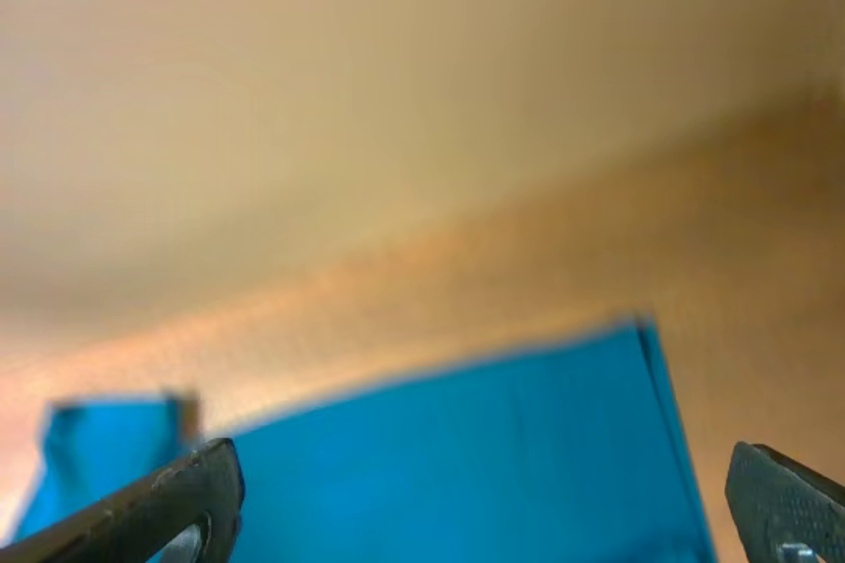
left/right distance from the fingertips to the blue fabric @ (509, 460)
Right by 0.9 centimeters.

What is the projected distance from the fingertips to the blue fabric @ (509, 460) along the approach direction?
24.8 centimeters.

